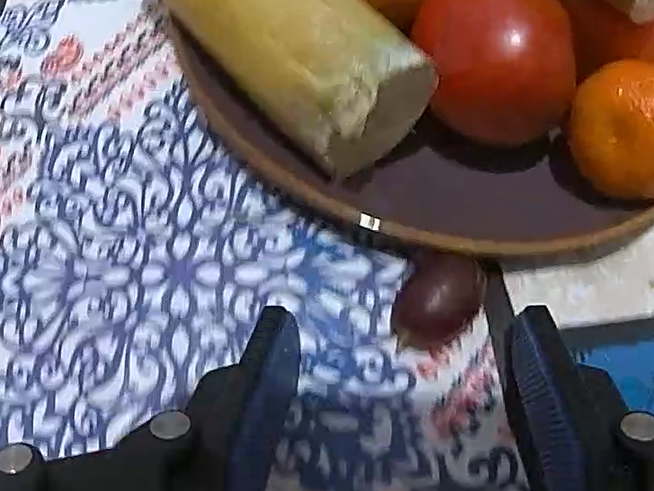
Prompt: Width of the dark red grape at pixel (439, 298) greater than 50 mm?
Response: No.

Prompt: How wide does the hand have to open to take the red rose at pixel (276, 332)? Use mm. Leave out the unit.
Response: Can't see any red rose.

